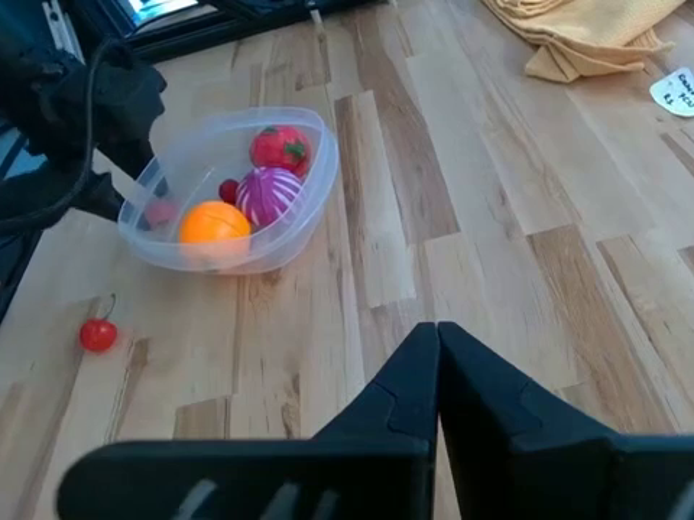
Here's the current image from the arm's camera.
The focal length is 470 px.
The image puts the red strawberry at pixel x=281, y=148 at a depth of 40.7 cm.
From the viewpoint of this photo, the orange at pixel x=214, y=224 is 35.4 cm away.
Taking depth into account, pixel x=420, y=350 and the orange at pixel x=214, y=224 are 29.1 cm apart.
Pixel x=412, y=308 has a depth from the camera of 32.7 cm.
